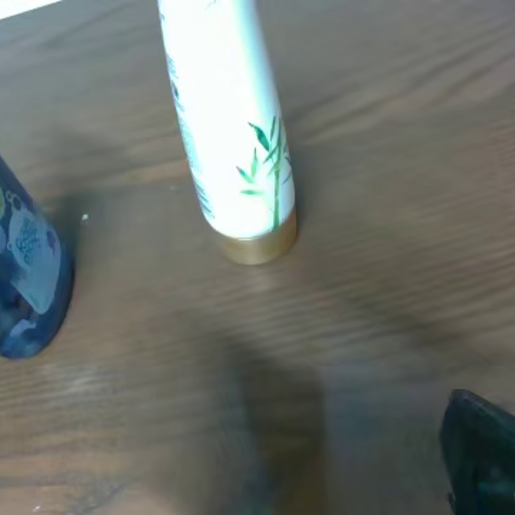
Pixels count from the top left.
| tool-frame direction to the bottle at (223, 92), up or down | Up. |
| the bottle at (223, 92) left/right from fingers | Right: 0.4 cm. |
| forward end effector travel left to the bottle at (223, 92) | 11.0 cm. |
